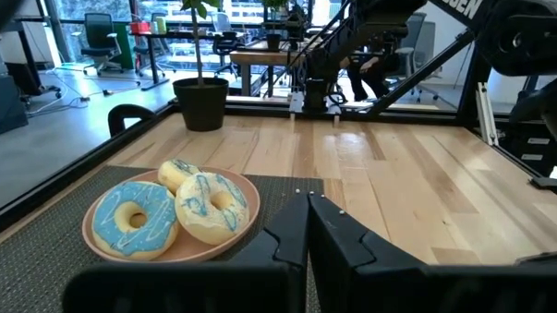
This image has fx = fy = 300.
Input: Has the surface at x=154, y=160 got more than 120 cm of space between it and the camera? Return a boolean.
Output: False
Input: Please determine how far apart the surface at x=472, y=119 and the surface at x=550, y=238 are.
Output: 41.3 cm
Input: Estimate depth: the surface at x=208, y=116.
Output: 63.7 cm
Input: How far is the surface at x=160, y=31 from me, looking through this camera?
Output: 399.0 cm
